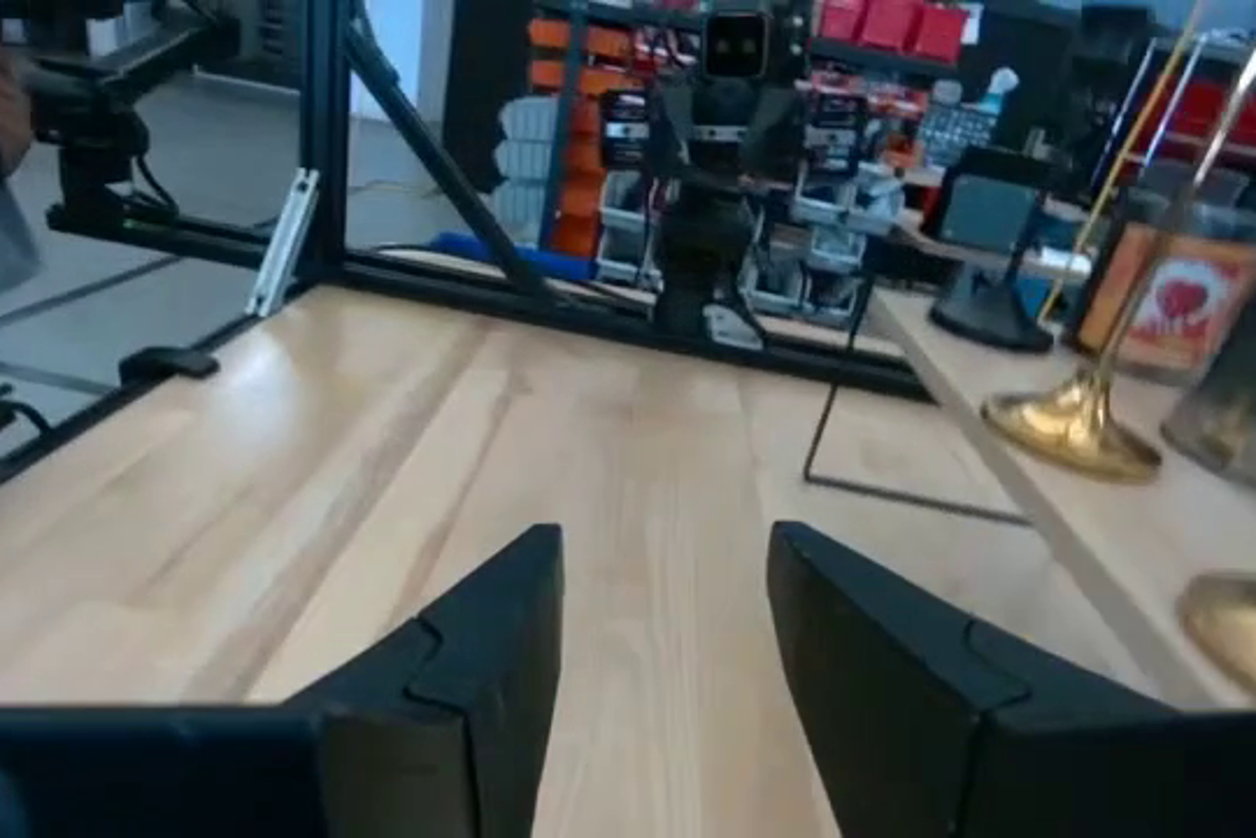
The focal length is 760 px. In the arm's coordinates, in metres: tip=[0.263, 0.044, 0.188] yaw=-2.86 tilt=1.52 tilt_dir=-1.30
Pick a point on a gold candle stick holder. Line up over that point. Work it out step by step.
Gold candle stick holder: pixel (1057, 422)
Spot straight below the gripper: below the image
Offset right in the image ~ 0.178 m
Offset up in the image ~ 0.177 m
Image right, in the arm's axes = (cos(yaw), sin(yaw)) = (cos(-2.86), sin(-2.86)) = (-0.961, -0.278)
Image up, in the arm's axes = (-sin(yaw), cos(yaw)) = (0.278, -0.961)
Move = offset right * image right + offset up * image up = 0.178 * (-0.961, -0.278) + 0.177 * (0.278, -0.961) = (-0.122, -0.220) m
New position = tip + move = (0.263, 0.044) + (-0.122, -0.220) = (0.141, -0.176) m
Length of the move = sqrt((-0.122)**2 + (-0.220)**2) = 0.252 m
Lined up already (within 0.02 m)? 0.252 >= 0.02, so no
